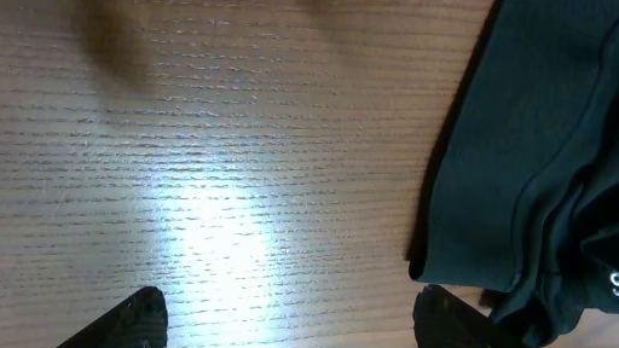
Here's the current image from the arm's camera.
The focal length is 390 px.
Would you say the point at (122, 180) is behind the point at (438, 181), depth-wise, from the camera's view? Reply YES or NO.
NO.
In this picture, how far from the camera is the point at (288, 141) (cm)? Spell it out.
Sixteen centimetres.
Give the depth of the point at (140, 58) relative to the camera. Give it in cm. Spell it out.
Thirteen centimetres.
